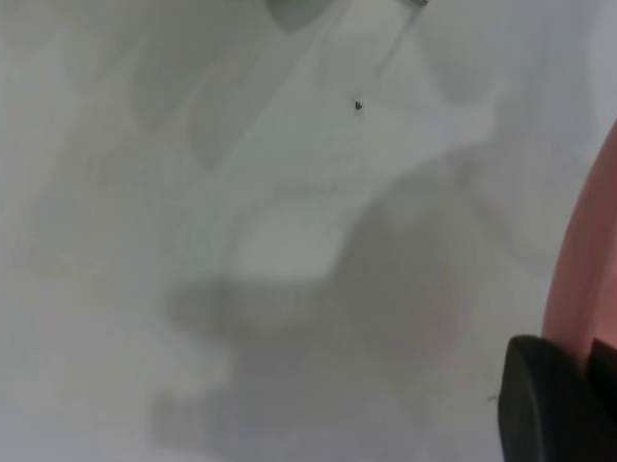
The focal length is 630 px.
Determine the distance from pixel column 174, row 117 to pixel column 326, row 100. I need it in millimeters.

85 millimeters.

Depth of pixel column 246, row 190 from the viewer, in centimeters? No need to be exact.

35 centimeters.

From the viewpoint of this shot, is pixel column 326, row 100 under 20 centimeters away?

No.

